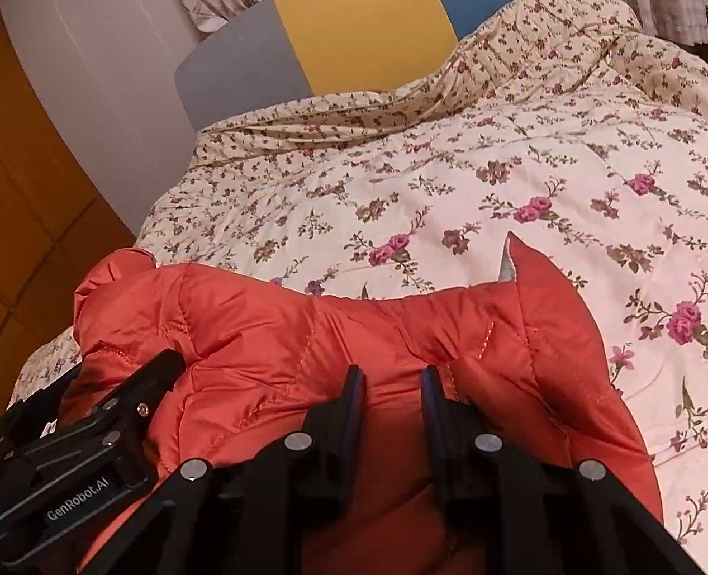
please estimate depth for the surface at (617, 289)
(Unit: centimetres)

13.6cm

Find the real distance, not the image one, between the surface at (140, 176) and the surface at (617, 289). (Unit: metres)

1.795m

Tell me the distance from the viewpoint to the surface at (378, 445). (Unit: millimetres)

95mm

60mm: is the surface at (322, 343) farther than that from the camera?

yes

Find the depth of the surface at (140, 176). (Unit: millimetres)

1376mm

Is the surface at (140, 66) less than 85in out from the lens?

yes

